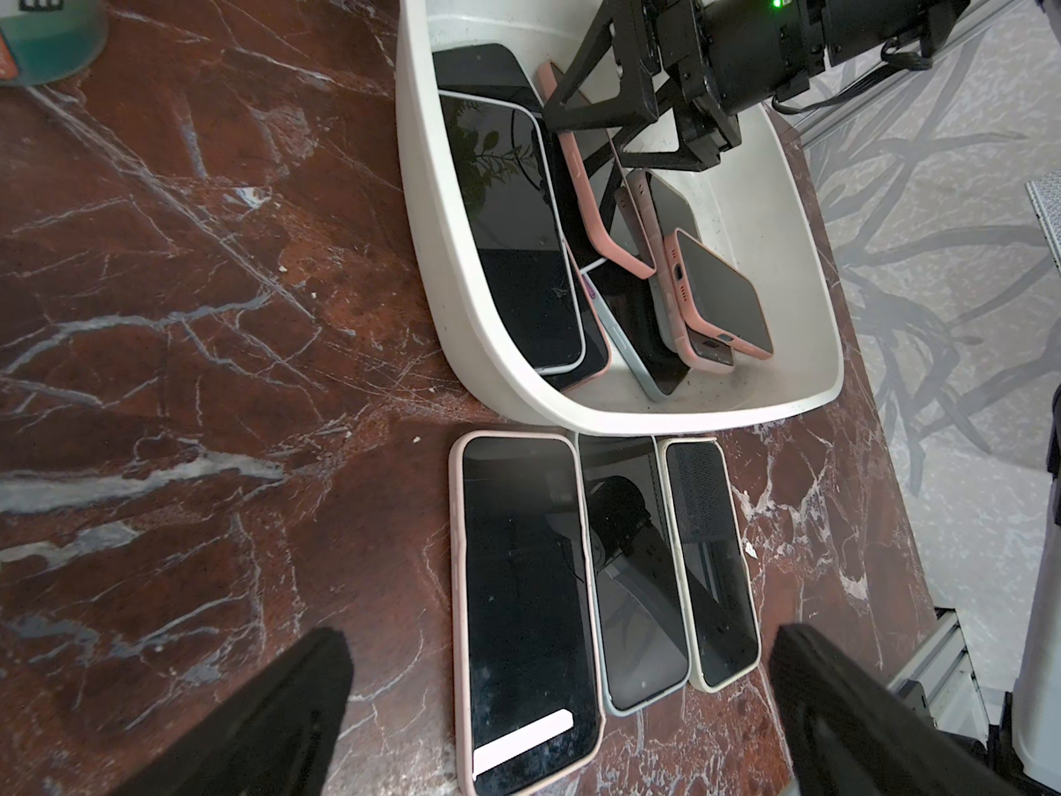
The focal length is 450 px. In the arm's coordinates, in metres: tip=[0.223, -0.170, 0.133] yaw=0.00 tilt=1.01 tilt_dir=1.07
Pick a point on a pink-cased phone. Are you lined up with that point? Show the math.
Pink-cased phone: pixel (596, 228)
Going straight down, the gripper lands at: (377, 615)
Offset right in the image ≈ 0.083 m
Offset up in the image ≈ 0.195 m
Image right, in the arm's axes = (cos(yaw), sin(yaw)) = (cos(0.00), sin(0.00)) = (1.000, 0.000)
Image up, in the arm's axes = (-sin(yaw), cos(yaw)) = (0.000, 1.000)
Move = offset right × image right + offset up × image up = 0.083 × (1.000, 0.000) + 0.195 × (0.000, 1.000) = (0.083, 0.195) m
Goal = tip + move = (0.223, -0.170) + (0.083, 0.195) = (0.306, 0.025) m
Length of the move = √(0.083² + 0.195²) = 0.212 m
Lined up (within 0.02 m)? 0.212 ≥ 0.02, so no
